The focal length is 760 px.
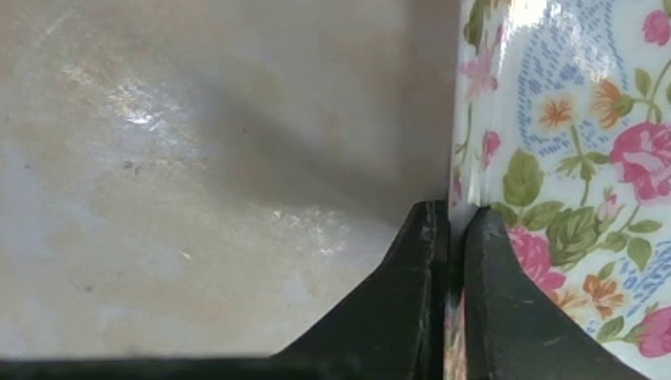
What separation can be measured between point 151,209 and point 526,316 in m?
0.077

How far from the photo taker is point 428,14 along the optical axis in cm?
12.7

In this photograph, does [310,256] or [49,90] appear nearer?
[49,90]

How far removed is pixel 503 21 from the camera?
0.127m

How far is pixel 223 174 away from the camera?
0.140m

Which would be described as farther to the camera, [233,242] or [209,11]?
[233,242]

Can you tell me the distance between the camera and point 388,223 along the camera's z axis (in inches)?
5.89

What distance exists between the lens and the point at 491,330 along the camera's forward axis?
86 mm

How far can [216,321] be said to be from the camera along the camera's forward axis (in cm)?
15.8

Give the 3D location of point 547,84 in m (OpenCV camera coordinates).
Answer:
(0.039, -0.019, 0.135)

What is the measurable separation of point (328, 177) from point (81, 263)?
0.047 meters

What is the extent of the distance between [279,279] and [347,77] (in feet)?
0.147

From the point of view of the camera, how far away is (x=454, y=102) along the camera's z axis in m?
0.133

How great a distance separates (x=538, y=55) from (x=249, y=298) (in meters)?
0.074

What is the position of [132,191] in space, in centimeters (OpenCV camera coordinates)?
(-3.5, 0.0, 14.0)

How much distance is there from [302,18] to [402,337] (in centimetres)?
6.2

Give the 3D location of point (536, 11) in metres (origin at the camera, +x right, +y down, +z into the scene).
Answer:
(0.035, -0.031, 0.127)

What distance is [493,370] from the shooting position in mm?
73

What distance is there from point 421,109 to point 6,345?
90mm

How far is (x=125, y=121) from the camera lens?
133 millimetres

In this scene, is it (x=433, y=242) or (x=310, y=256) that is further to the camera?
(x=310, y=256)
